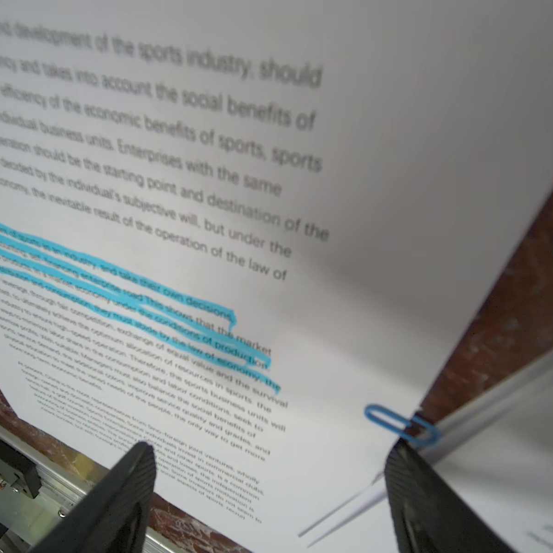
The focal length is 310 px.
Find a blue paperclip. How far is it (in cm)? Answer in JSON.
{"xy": [372, 408], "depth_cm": 8.8}
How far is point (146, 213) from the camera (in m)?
0.083
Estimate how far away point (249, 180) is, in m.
0.068
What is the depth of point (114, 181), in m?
0.081
